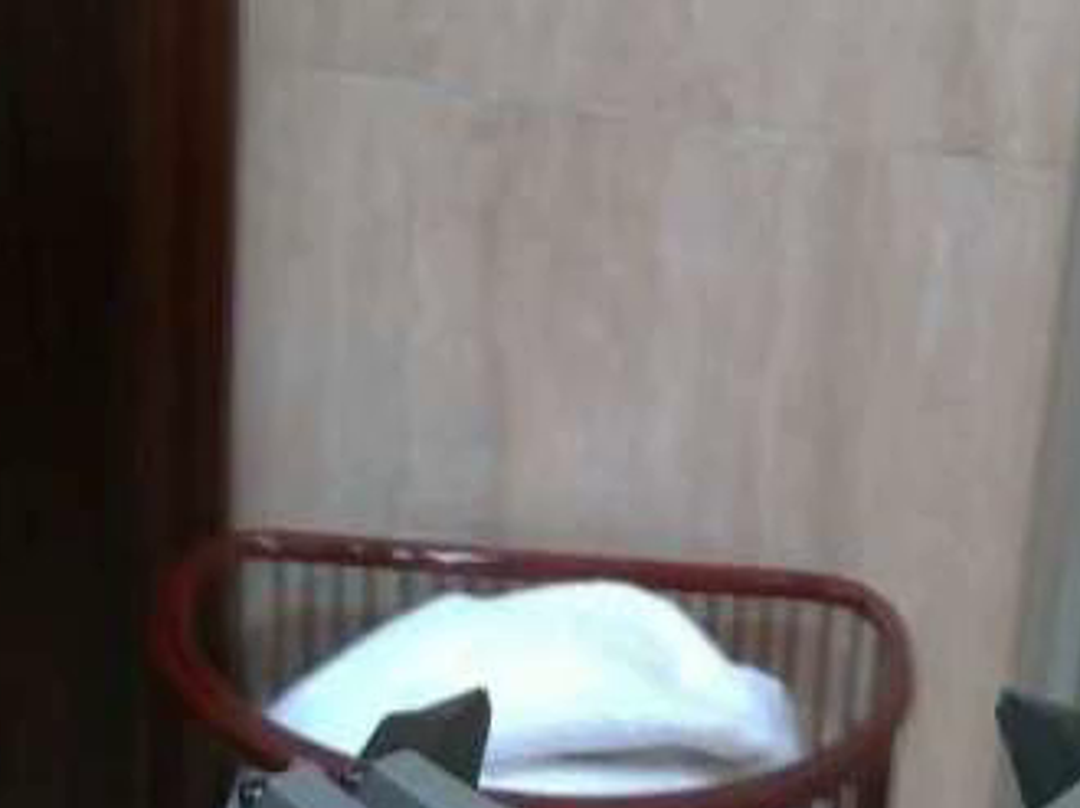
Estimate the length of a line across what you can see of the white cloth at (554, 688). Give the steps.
Physical size ≈ 26.9 cm
Edges: (289, 688), (783, 688)
Size in the image = 783 − 289 = 494 px
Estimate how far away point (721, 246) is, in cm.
64.0
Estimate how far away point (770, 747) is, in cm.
48.1
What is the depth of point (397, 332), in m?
0.62
